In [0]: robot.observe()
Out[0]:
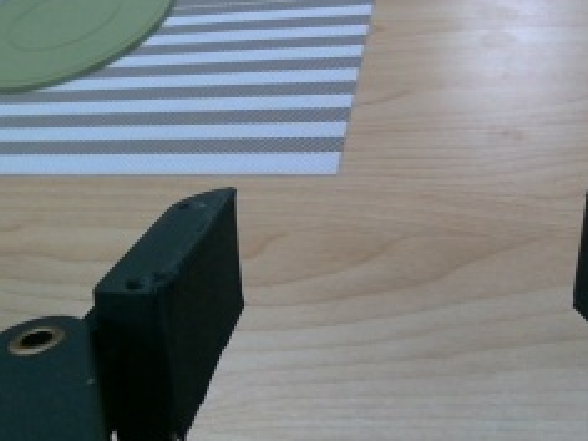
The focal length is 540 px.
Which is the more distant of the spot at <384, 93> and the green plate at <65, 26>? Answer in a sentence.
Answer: The green plate at <65, 26>, it's more distant.
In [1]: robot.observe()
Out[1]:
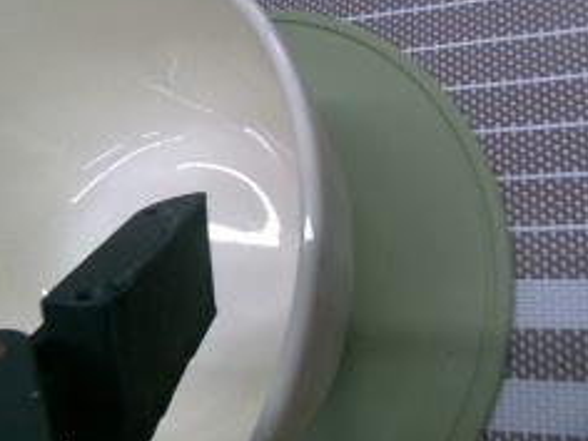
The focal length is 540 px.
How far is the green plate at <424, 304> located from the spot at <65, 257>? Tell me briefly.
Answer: roughly 102 mm
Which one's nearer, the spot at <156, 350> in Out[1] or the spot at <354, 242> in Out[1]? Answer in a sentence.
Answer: The spot at <156, 350> in Out[1] is in front.
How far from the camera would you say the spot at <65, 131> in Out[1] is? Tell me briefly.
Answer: Around 154 mm.
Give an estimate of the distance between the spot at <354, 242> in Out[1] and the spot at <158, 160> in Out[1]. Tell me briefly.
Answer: Best guess: 66 mm.
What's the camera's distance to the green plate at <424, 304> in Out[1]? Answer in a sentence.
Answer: I'd say 128 mm.
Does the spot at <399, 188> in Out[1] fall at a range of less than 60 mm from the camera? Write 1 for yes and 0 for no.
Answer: 0
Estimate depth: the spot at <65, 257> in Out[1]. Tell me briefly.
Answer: 163 mm, roughly.
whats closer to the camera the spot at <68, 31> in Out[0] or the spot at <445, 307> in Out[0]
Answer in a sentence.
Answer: That would be the spot at <445, 307> in Out[0].
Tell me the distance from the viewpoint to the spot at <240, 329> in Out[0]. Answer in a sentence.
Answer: Its depth is about 220 mm.
